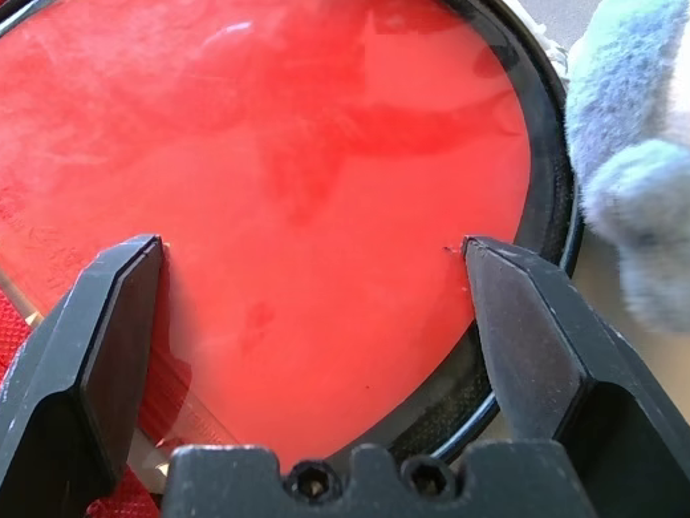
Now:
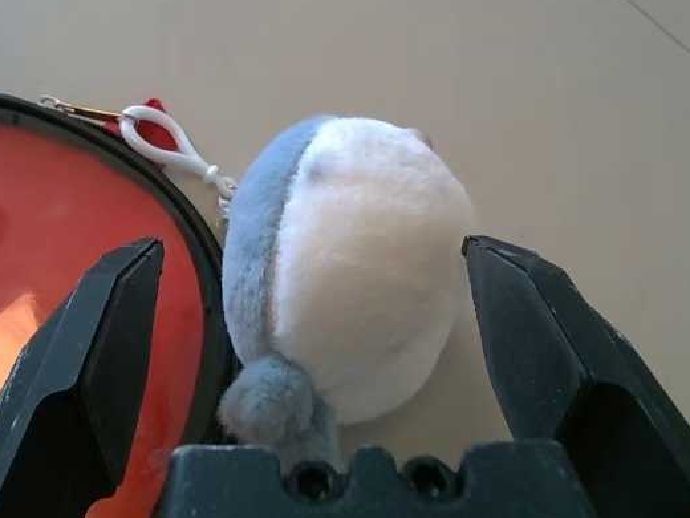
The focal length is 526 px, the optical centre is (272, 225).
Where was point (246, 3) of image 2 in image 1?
out of view
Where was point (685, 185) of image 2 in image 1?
out of view
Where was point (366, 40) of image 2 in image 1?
out of view
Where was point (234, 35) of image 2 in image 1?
out of view
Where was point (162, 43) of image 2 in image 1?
out of view
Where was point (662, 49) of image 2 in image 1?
out of view
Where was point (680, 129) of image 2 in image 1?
out of view
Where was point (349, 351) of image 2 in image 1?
out of view
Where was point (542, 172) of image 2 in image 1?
out of view
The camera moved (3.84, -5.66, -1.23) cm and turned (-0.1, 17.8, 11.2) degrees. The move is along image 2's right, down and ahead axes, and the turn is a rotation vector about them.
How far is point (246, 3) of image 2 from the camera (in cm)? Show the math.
In image 1: out of view, so can't triangulate
Depth ≈ 23.1 cm
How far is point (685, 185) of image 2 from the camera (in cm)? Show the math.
In image 1: out of view, so can't triangulate
Depth ≈ 23.2 cm
